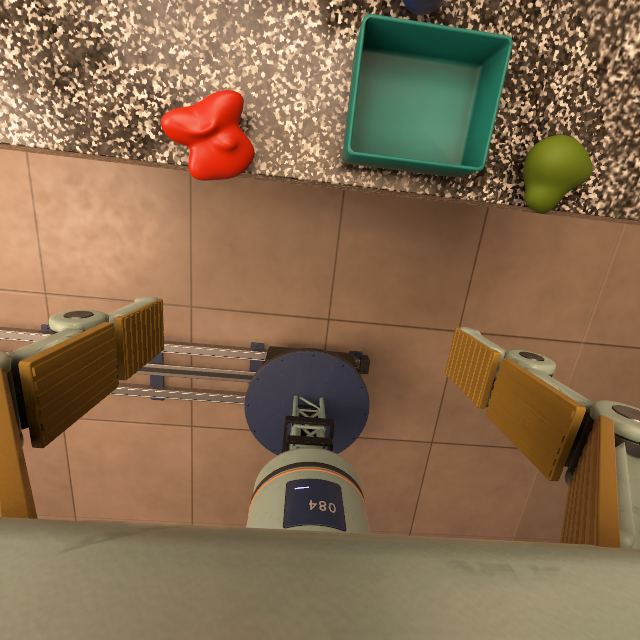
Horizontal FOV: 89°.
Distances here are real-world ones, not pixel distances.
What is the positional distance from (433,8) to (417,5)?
0.067 feet

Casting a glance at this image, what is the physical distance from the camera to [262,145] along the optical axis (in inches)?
16.06

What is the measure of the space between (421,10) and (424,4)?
1.0cm

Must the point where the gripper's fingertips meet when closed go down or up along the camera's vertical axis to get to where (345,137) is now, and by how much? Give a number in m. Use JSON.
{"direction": "up", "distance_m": 0.231}

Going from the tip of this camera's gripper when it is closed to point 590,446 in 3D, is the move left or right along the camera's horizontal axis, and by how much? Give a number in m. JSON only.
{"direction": "right", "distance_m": 0.092}

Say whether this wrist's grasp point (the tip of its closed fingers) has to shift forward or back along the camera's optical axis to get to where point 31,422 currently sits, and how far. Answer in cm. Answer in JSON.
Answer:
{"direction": "back", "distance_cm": 9.3}

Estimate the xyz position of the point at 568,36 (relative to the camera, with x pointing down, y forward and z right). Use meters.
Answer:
(-0.340, 0.388, 0.298)

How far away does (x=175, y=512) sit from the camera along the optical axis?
170.8 cm

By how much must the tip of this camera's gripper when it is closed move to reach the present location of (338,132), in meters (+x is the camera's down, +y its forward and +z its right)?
(-0.247, 0.207, 0.029)

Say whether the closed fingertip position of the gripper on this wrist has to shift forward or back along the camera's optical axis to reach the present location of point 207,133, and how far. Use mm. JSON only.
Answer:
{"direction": "forward", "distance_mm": 162}

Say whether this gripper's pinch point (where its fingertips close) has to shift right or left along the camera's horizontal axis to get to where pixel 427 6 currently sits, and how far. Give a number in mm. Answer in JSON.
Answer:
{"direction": "right", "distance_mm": 125}

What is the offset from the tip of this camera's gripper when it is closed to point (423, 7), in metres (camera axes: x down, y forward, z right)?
(-0.359, 0.160, 0.121)

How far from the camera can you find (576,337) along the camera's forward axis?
4.957 feet

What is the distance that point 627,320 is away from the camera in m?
1.496

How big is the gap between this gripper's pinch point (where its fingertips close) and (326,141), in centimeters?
31.7

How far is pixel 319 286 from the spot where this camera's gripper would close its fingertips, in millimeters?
1204

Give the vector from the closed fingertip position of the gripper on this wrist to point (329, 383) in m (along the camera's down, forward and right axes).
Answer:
(0.233, 1.040, 0.042)

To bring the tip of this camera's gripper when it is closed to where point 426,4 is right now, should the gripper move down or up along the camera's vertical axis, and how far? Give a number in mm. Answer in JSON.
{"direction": "up", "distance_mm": 358}

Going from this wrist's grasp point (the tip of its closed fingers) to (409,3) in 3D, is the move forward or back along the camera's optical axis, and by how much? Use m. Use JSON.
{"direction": "forward", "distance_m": 0.163}

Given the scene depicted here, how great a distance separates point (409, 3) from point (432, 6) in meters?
0.026
